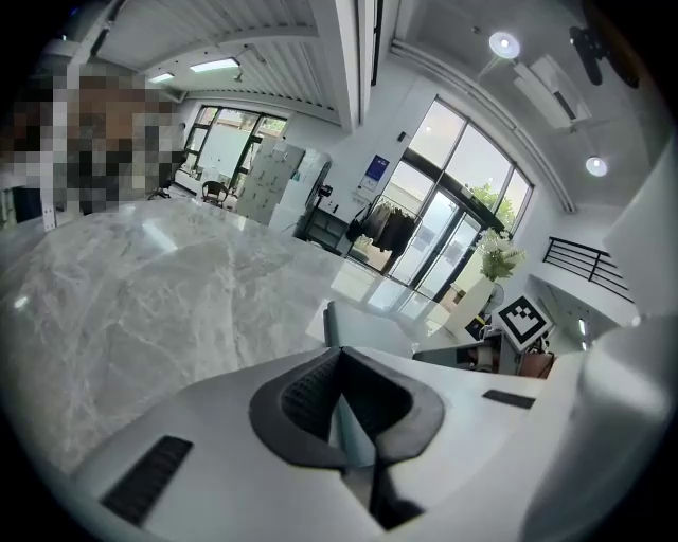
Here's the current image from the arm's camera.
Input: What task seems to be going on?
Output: The gripper seems to be gripping or handling a light grey-blue object at the edge of a shiny surface.
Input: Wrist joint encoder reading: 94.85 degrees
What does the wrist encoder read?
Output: 94.85 degrees
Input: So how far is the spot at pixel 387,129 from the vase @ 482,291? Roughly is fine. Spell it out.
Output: Three hundred fifty-one centimetres
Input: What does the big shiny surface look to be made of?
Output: It looks like polished grey marble or a similar veined stone.
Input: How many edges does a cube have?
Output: A cube has 12 edges.
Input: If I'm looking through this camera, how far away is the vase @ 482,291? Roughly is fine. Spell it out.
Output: Forty-two centimetres
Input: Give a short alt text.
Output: Fisheye gripper view of a bright, high-ceilinged room
